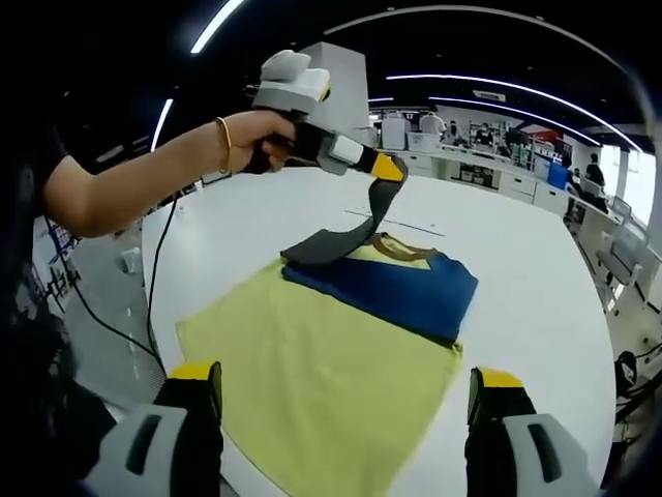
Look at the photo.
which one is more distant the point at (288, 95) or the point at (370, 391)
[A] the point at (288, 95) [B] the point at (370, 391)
B
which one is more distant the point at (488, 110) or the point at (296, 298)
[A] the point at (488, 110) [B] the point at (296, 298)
A
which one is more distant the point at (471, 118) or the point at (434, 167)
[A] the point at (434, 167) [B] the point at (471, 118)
B
